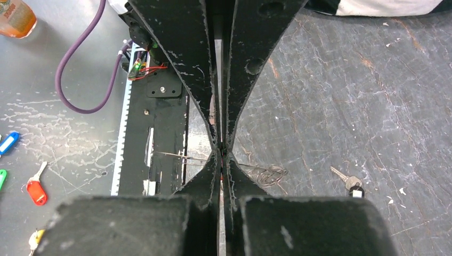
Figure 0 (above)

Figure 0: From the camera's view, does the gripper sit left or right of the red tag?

Right

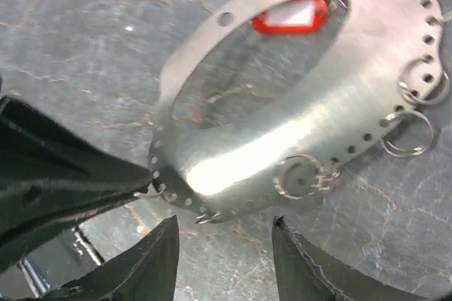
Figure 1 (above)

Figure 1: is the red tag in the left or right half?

Right

